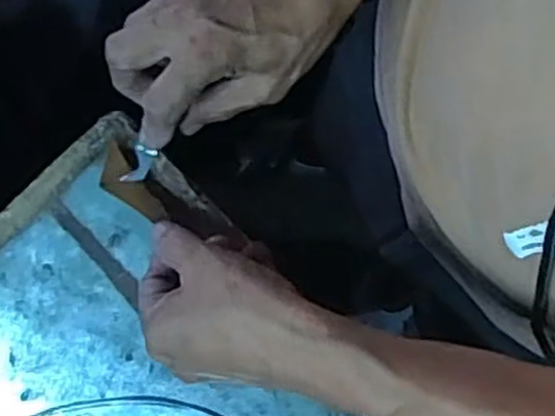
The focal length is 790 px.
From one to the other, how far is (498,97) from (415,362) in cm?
11.9

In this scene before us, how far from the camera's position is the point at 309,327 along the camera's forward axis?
0.356 m

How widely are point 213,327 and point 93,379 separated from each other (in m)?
0.130

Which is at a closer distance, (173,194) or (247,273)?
(247,273)

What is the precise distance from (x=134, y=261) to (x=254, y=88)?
127 mm

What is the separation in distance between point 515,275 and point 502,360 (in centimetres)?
4.6

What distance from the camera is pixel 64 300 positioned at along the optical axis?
46.8 cm

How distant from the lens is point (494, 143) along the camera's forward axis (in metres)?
0.345

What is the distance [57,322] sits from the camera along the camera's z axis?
467 millimetres

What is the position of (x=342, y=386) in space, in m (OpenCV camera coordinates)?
(0.028, 0.078, 0.351)

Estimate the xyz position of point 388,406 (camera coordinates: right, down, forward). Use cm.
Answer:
(4.7, 8.4, 34.2)

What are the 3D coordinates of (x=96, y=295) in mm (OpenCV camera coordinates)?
(-108, 52, 468)

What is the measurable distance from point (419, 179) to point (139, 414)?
210mm

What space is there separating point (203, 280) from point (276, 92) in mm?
113

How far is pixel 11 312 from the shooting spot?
46.6 cm

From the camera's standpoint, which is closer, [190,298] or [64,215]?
[190,298]

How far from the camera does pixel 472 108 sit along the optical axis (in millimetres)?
348

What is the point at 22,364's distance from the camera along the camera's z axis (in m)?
0.466

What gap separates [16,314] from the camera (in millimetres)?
467

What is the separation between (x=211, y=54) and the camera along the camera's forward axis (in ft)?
1.303
